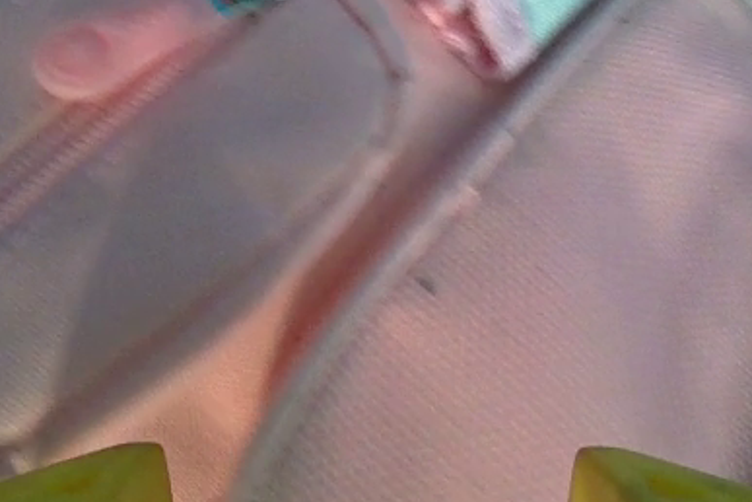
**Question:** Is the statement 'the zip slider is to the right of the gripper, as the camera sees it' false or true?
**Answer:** False

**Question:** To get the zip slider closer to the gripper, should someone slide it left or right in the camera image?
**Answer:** Right

